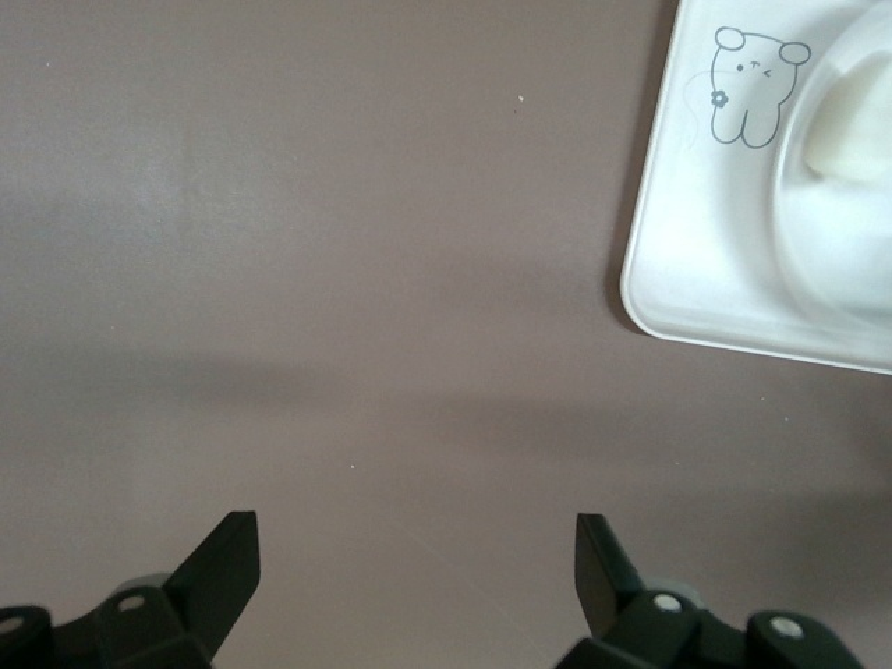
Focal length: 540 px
The TCP, moving up or down in the tool frame to center on the bunny drawing at (746,87), needs to go 198 millimeters up.
In camera coordinates, the bunny drawing at (746,87) has a depth of 318 millimeters.
The side-to-side move that centers the gripper on the bunny drawing at (746,87) is 186 millimeters to the right.
